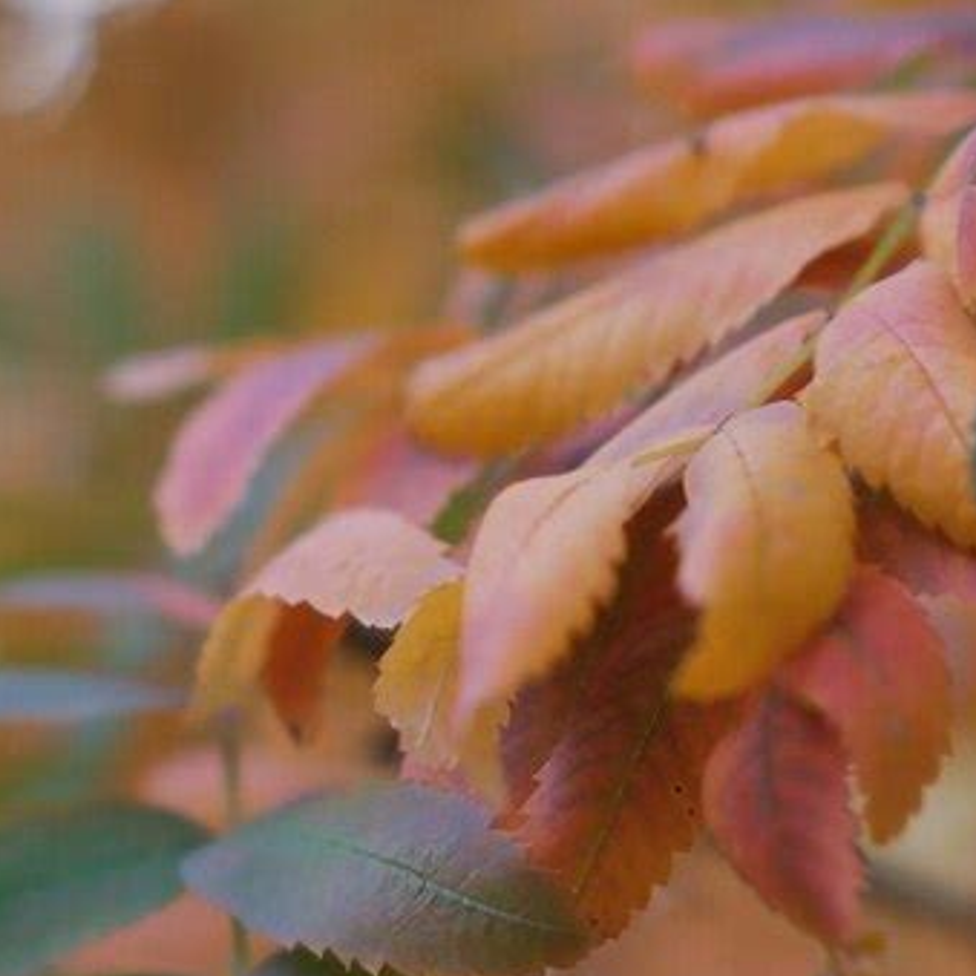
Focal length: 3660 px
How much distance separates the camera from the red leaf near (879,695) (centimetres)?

30.6 cm.

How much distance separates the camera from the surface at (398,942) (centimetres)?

34.2 cm.

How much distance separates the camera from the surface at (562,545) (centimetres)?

30.5 cm.

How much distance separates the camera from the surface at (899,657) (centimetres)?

30.7 cm.

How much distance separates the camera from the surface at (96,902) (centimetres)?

42.1 cm.

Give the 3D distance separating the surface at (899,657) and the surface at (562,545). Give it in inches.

1.2 in.

